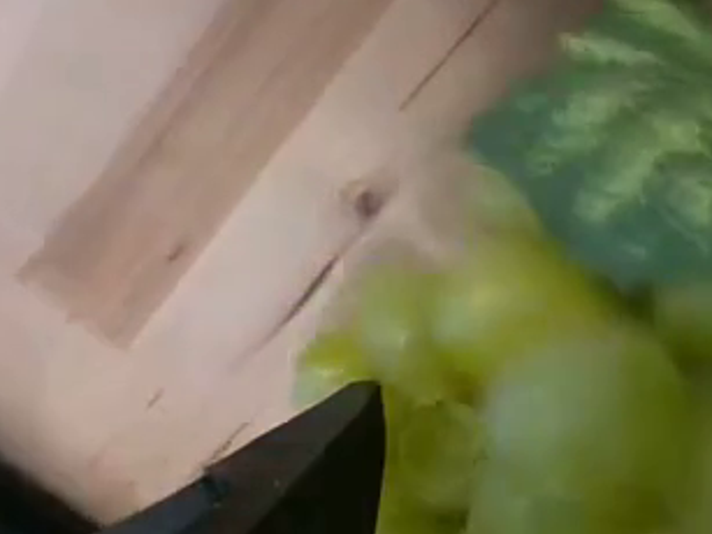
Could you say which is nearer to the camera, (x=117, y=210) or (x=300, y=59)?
(x=300, y=59)

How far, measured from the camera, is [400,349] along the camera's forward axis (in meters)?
0.10

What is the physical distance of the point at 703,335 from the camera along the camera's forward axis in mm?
73

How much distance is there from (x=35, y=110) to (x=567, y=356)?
114 mm

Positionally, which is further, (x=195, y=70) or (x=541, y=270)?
(x=195, y=70)

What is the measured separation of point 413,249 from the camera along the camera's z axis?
13.5 cm

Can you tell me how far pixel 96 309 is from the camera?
168mm

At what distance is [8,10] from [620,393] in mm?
123

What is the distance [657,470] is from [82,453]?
0.15m

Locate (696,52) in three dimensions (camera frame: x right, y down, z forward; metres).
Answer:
(0.041, -0.026, 0.085)

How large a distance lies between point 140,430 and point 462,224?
0.306 feet

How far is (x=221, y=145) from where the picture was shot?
140 millimetres

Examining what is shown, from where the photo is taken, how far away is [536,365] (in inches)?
3.03

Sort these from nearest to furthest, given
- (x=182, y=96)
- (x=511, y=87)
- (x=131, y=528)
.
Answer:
1. (x=131, y=528)
2. (x=511, y=87)
3. (x=182, y=96)

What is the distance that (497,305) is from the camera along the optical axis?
8.4 centimetres

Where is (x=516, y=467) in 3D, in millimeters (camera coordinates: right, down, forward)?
(17, 22, 79)

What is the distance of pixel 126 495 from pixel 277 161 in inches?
3.89

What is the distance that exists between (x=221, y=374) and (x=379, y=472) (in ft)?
0.22

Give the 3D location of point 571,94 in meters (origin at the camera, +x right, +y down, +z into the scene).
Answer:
(0.025, -0.020, 0.084)

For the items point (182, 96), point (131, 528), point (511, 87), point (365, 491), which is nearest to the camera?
point (131, 528)

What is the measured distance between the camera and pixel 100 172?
152 millimetres

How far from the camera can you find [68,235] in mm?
161
